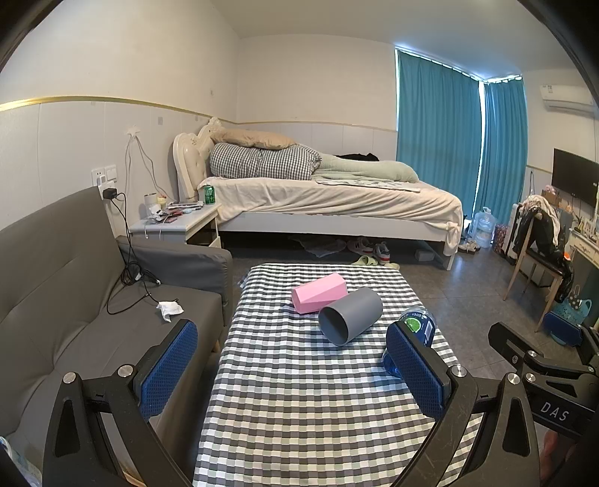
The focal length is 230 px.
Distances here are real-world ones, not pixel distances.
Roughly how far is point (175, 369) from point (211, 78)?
8.232 feet

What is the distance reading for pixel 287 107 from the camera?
2482 millimetres

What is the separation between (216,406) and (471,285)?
6.179 feet

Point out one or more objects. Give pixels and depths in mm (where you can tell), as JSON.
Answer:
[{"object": "bed", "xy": [330, 202], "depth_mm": 1463}, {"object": "pink block", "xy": [318, 292], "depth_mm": 414}, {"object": "grey sofa", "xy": [75, 306]}, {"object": "checked table", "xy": [299, 404], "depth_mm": 258}, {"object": "blue plastic bottle", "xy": [416, 331]}, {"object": "grey cup", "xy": [351, 315], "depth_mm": 335}]

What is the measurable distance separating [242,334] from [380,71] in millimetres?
3393

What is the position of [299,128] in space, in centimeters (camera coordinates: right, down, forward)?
(11.1, -160.2, 258.2)

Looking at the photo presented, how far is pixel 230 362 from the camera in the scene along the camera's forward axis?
317 millimetres

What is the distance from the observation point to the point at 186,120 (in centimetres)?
145.0

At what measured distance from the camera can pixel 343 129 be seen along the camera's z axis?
2552 mm

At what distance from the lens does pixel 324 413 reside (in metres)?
0.24

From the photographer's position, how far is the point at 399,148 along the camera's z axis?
8.525 ft

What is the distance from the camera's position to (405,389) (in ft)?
0.87

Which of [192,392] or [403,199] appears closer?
[192,392]

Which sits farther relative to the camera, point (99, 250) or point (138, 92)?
point (138, 92)

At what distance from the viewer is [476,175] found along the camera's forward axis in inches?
100.77

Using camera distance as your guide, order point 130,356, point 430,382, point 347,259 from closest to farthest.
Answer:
1. point 430,382
2. point 130,356
3. point 347,259

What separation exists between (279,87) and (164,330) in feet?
9.73

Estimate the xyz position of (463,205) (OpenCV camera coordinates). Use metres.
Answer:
(2.692, -0.792, 2.788)
